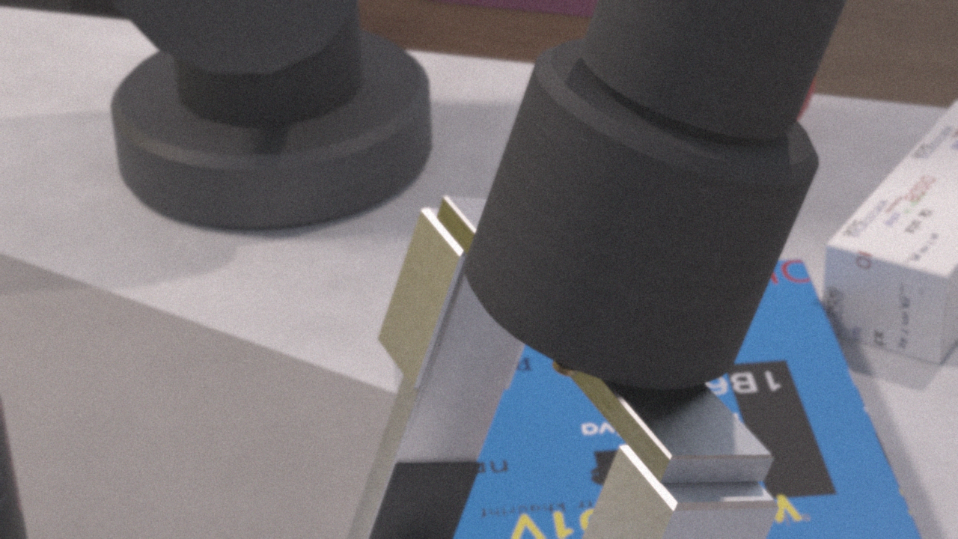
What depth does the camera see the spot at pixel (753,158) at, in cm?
34.8
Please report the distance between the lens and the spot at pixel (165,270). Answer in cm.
79.8
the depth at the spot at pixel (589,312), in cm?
35.3
